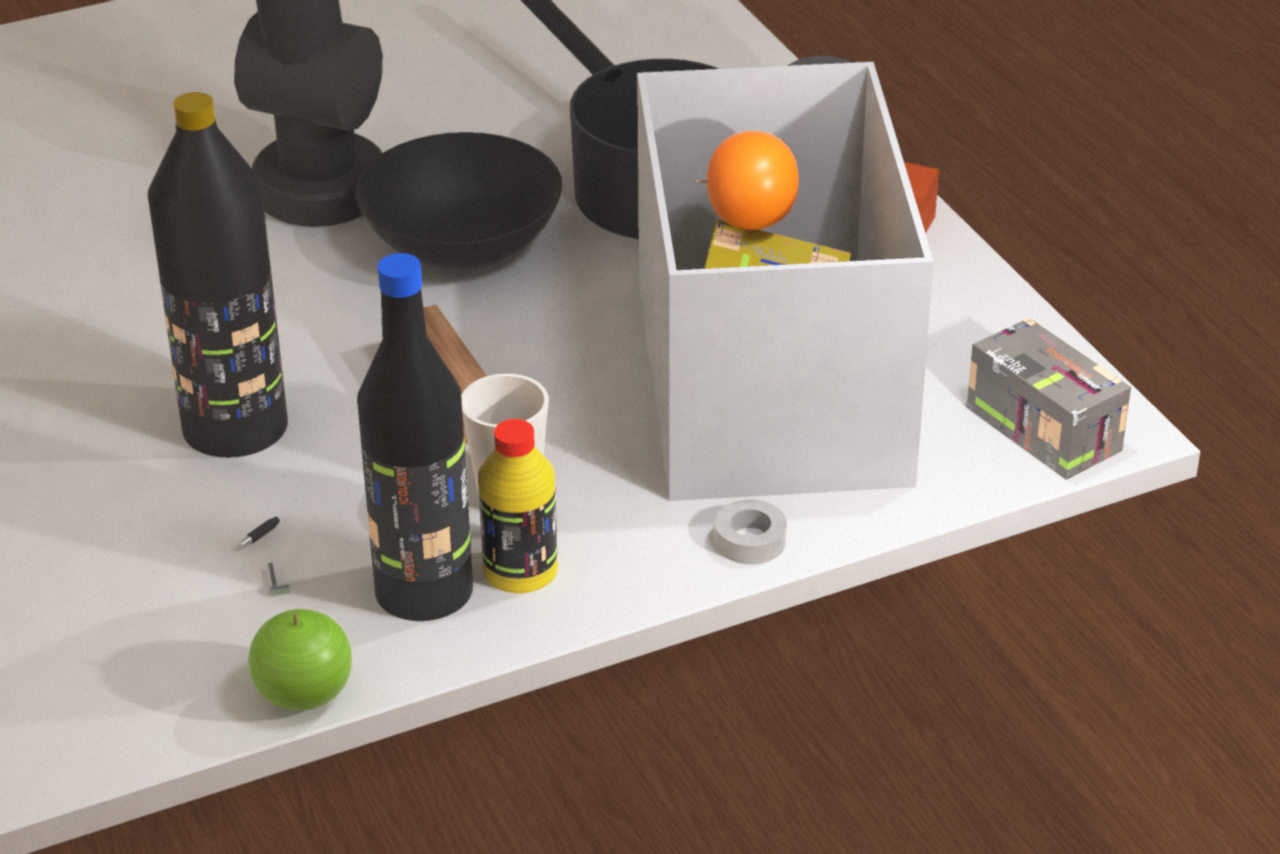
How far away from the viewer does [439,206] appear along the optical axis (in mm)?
2403

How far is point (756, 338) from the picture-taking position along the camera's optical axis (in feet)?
6.511

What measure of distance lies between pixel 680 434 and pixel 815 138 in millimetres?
338

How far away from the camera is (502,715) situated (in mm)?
2902

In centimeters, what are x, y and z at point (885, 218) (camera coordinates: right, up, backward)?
(20.2, 17.2, -213.5)

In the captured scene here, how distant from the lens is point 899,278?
1961 mm

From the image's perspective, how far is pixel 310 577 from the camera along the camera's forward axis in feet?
6.585

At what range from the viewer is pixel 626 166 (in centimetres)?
232.8

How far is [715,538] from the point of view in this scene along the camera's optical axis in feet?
6.656

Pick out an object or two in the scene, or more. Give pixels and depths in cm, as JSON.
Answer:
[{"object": "hex key", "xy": [275, 582], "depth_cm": 199.3}]

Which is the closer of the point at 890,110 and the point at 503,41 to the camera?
the point at 503,41

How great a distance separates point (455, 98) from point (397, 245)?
33.3 centimetres

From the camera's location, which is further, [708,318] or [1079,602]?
[1079,602]

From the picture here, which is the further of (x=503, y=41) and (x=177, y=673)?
(x=503, y=41)

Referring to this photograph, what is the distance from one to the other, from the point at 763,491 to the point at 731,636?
3.093ft

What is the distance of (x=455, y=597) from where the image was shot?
1966mm

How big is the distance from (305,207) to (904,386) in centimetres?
64.5

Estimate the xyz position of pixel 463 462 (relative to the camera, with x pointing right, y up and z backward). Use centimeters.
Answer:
(-13.0, -2.6, -191.0)
